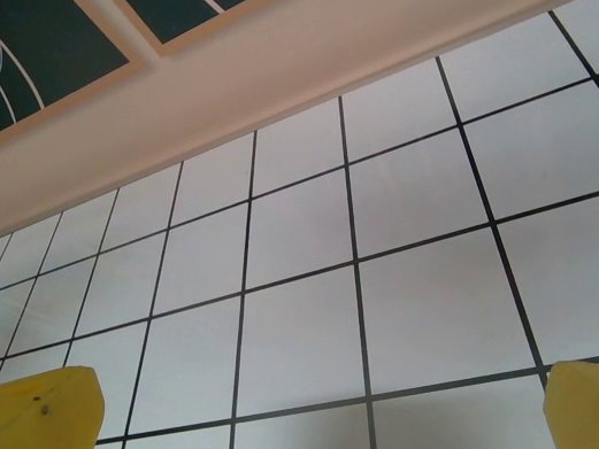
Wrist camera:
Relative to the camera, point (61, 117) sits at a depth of 53 centimeters.
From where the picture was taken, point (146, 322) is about 41 centimeters away.
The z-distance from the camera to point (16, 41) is 46 centimeters.
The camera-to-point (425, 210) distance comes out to 33 centimeters.
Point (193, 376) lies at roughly 35 centimeters from the camera.
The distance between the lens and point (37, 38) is 45 centimeters.
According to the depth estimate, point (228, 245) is 41 centimeters from the camera.
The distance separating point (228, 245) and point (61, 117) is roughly 28 centimeters.
